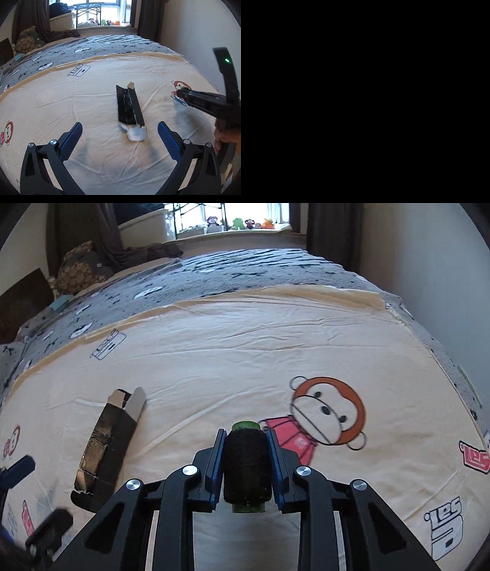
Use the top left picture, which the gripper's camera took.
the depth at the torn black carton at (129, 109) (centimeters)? approximately 18.5 cm
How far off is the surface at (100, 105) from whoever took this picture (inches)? approximately 7.6 in
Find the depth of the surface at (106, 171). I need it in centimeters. approximately 10.4 cm
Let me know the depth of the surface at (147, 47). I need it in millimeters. approximately 508 mm
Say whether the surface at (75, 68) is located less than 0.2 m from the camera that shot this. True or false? false
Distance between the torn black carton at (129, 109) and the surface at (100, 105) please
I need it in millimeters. approximately 62 mm
